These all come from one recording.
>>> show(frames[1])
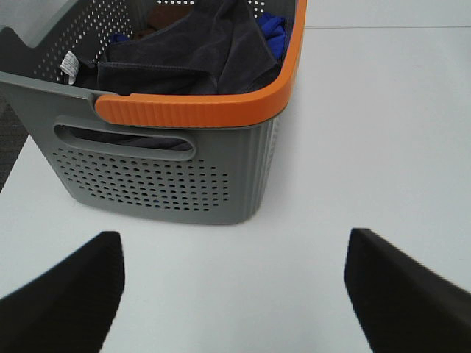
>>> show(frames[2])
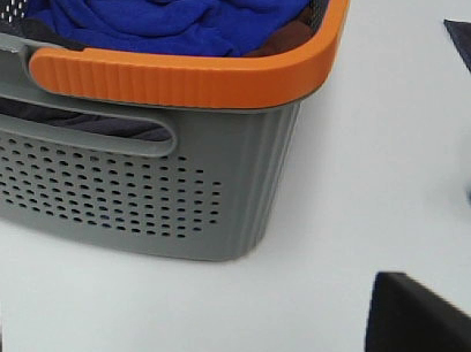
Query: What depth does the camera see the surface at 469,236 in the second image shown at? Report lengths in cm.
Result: 44.9 centimetres
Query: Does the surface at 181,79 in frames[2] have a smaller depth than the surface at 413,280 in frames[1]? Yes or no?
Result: no
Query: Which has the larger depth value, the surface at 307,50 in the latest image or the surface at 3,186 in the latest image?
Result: the surface at 3,186 in the latest image
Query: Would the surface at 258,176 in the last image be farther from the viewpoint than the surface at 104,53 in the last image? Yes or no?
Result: yes
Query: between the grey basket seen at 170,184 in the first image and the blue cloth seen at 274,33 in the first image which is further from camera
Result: the blue cloth
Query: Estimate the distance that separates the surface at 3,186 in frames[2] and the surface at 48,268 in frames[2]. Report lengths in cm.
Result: 6.8 centimetres
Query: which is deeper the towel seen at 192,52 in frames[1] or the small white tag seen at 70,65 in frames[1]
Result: the towel
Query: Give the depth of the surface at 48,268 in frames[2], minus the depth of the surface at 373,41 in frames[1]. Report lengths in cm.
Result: -27.7 centimetres
